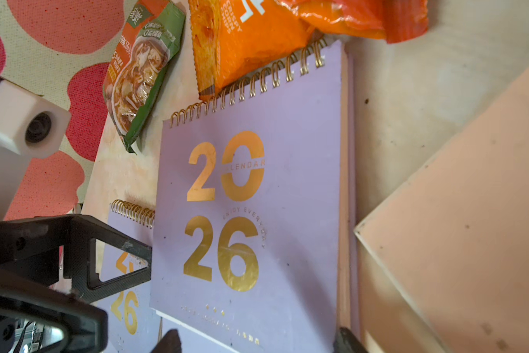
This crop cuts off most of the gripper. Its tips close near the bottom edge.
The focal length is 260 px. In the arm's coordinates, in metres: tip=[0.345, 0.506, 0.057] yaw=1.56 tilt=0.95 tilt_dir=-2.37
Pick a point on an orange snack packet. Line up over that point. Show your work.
Orange snack packet: at (243, 24)
Spot straight below the gripper: (295, 329)
Gap right in the image ≈ -0.016 m
Gap up in the image ≈ 0.134 m
Image right, in the arm's axes = (cos(yaw), sin(yaw)) = (cos(1.56), sin(1.56)) = (0.011, 1.000)
Image up, in the arm's axes = (-sin(yaw), cos(yaw)) = (-1.000, 0.011)
Move = gap right * image right + gap up * image up = -0.016 * (0.011, 1.000) + 0.134 * (-1.000, 0.011) = (-0.134, -0.015) m
New position = tip + move = (0.345, 0.506) + (-0.134, -0.015) = (0.211, 0.491) m
Distance to move = sqrt((-0.134)^2 + (-0.015)^2) = 0.135 m
Lined up already (within 0.02 m)? 0.135 >= 0.02, so no
